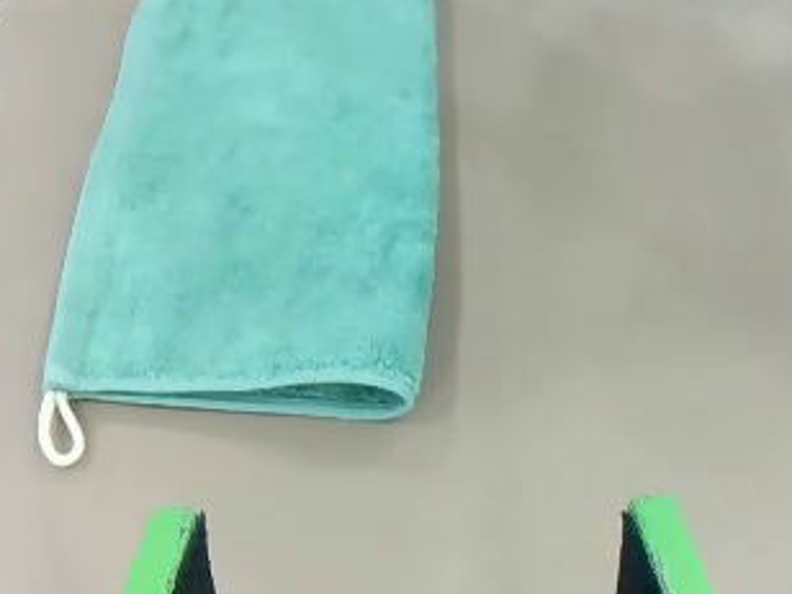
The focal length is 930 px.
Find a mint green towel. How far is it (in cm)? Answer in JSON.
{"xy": [263, 171], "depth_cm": 46.0}
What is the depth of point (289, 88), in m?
0.49
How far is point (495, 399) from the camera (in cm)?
40.2
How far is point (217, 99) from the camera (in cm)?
48.5
